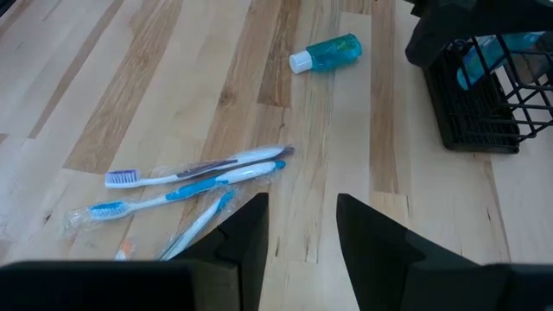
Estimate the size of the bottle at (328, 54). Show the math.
True size ≈ 9.3 cm
Edges: (290, 66), (360, 45)
Size in pixels = sqrt((360 - 290)^2 + (66 - 45)^2) = 73 px
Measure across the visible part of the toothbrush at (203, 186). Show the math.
True size ≈ 18.4 cm
Edges: (90, 215), (284, 166)
Size in pixels = sqrt((284 - 90)^2 + (215 - 166)^2) = 200 px
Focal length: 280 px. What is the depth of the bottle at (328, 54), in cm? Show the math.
Distance from the camera = focal length * true size / size in pixels = 280 * 9.3 / 73 = 35.7 cm
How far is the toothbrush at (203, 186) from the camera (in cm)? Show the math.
Distance from the camera = focal length * true size / size in pixels = 280 * 18.4 / 200 = 25.8 cm
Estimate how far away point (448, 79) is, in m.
0.322
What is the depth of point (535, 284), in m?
0.034
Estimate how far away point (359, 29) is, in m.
0.388
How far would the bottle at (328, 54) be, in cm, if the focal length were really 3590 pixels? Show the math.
Distance from the camera = focal length * true size / size in pixels = 3590 * 9.3 / 73 = 457.4 cm
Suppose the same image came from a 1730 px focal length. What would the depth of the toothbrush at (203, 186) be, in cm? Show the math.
Distance from the camera = focal length * true size / size in pixels = 1730 * 18.4 / 200 = 159.2 cm
